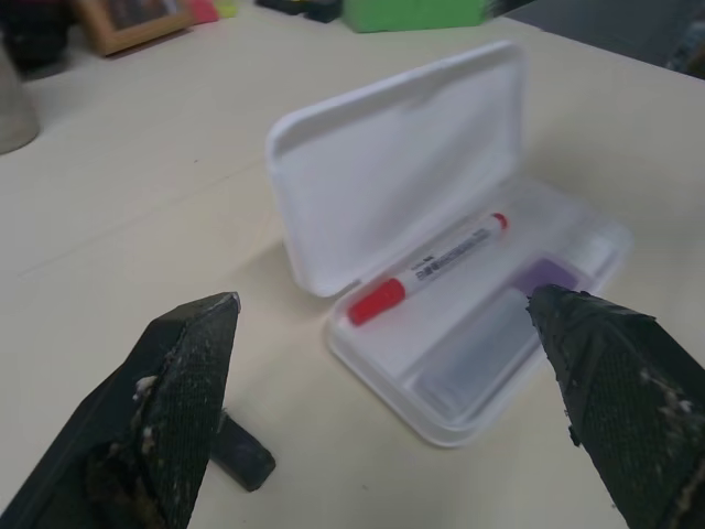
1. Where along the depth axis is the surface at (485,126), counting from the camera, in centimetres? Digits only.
28.5
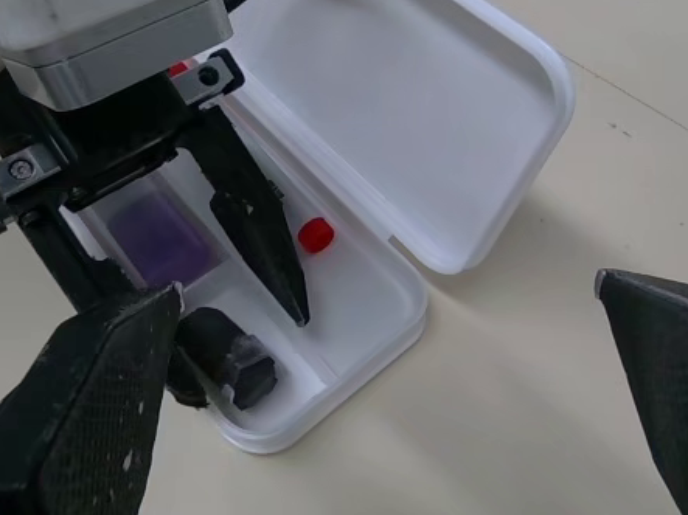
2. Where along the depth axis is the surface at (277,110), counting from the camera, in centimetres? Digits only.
26.9
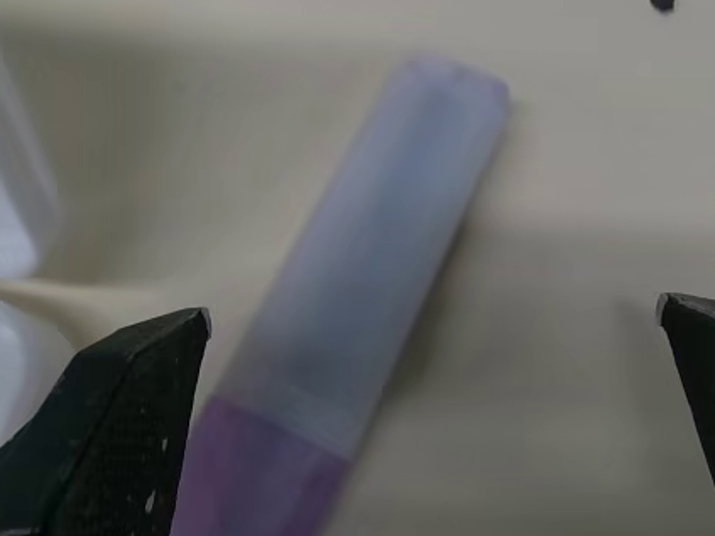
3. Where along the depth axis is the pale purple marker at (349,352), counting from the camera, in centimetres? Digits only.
12.3
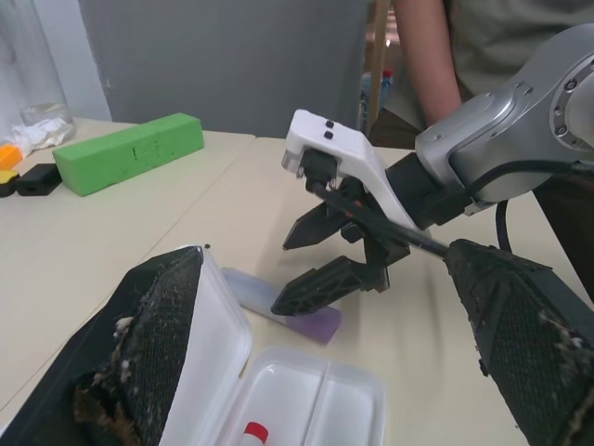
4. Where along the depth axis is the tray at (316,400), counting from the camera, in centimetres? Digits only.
22.6
